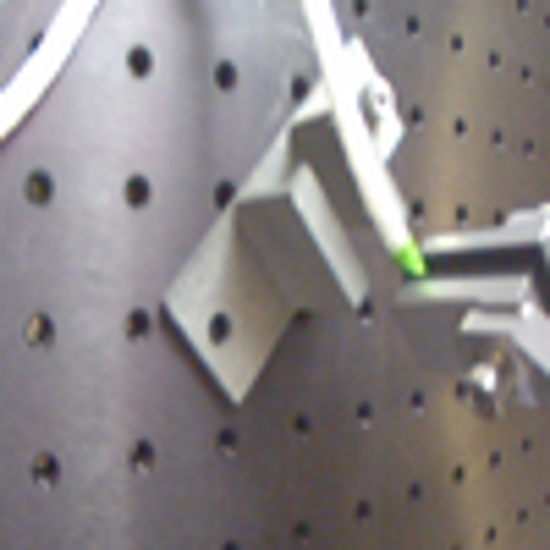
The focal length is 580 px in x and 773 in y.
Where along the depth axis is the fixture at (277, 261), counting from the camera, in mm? Somewhere near 151 millimetres.
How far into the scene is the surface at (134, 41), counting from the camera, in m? Around 0.137 metres.
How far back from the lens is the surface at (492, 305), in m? Maybe 0.107 metres.
